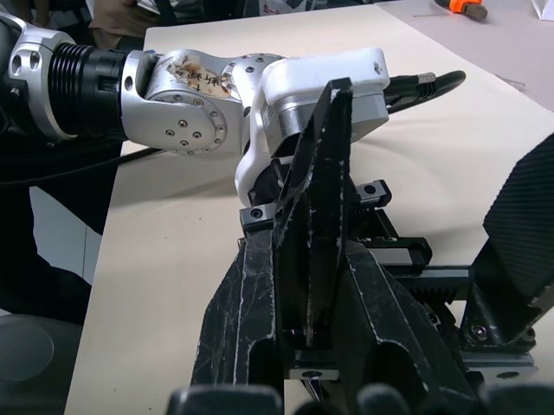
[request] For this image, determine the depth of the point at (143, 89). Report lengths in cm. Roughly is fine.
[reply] 20
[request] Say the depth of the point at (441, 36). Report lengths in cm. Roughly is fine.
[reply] 45
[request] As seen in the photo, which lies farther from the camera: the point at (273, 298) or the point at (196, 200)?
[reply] point at (196, 200)
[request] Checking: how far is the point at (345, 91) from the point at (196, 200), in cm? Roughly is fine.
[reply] 18
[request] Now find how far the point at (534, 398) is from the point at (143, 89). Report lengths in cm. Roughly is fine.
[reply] 21
